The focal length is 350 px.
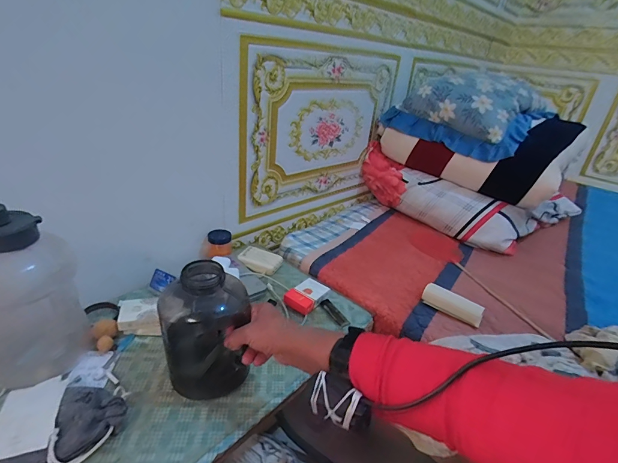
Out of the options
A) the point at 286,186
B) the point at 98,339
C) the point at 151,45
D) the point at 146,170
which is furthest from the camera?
the point at 286,186

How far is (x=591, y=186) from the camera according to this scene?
175.4 cm

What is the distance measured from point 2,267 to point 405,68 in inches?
48.42

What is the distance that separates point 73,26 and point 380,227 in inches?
35.13

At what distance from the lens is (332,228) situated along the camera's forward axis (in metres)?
1.103

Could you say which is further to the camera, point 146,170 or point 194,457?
point 146,170

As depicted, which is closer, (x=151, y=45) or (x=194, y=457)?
(x=194, y=457)

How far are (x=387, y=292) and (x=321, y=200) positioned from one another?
448mm

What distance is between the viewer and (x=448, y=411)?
0.315 meters

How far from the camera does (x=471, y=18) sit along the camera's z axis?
1487mm

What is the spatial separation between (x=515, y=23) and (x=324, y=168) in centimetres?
149.6

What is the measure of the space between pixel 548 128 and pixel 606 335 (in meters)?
0.758

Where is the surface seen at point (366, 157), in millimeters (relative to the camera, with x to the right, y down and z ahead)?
(209, -267, 1263)

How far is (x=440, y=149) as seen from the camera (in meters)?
1.091

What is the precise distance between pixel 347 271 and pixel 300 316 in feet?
0.641

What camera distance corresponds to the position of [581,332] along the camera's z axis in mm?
684

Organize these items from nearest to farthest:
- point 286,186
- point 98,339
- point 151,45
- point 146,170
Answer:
point 98,339 → point 151,45 → point 146,170 → point 286,186

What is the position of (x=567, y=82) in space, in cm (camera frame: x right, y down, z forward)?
(129.7, -74.9, 175.7)

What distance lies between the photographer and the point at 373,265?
90.6 cm

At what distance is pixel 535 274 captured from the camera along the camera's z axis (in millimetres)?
992

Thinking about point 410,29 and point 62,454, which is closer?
point 62,454

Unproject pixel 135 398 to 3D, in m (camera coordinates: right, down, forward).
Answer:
(-0.256, 0.247, 0.517)

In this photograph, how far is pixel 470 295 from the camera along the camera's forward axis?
854mm
